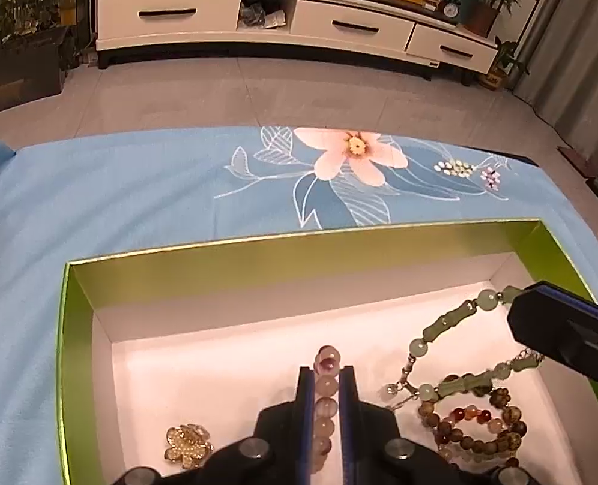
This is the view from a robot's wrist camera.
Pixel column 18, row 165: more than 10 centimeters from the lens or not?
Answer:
yes
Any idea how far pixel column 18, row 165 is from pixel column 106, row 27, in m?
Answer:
They're about 1.350 meters apart.
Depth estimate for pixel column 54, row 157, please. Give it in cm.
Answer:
The depth is 26.5 centimeters.
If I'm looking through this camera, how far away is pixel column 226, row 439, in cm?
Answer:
15.8 centimeters or so.
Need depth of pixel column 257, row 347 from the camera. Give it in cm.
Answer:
That's 19.5 centimeters.
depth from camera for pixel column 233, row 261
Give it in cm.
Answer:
It's roughly 15.7 centimeters from the lens.
